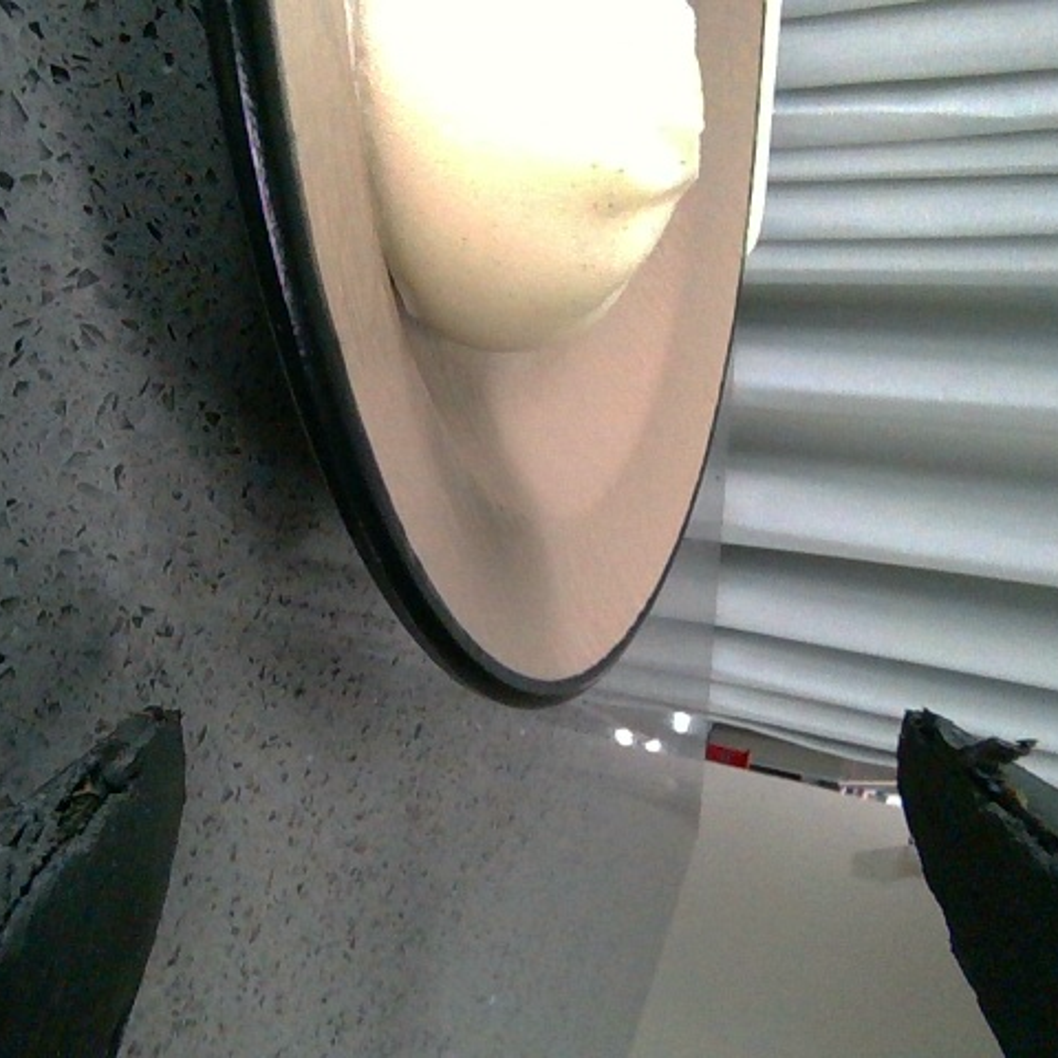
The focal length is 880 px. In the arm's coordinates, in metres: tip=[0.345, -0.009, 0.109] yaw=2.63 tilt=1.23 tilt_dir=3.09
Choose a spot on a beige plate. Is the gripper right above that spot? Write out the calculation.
Beige plate: at (512, 490)
Going straight down, the gripper lands at: (117, 679)
Gap right in the picture ≈ 0.060 m
Gap up in the picture ≈ 0.026 m
Picture right, in the arm's axes = (cos(yaw), sin(yaw)) = (cos(2.63), sin(2.63)) = (-0.872, 0.490)
Picture up, in the arm's axes = (-sin(yaw), cos(yaw)) = (-0.490, -0.872)
Move = gap right * picture right + gap up * picture up = 0.060 * (-0.872, 0.490) + 0.026 * (-0.490, -0.872) = (-0.065, 0.007) m
Goal = tip + move = (0.345, -0.009) + (-0.065, 0.007) = (0.280, -0.002) m
Length of the move = sqrt((-0.065)^2 + 0.007^2) = 0.065 m
Lined up (within 0.02 m)? 0.065 >= 0.02, so no
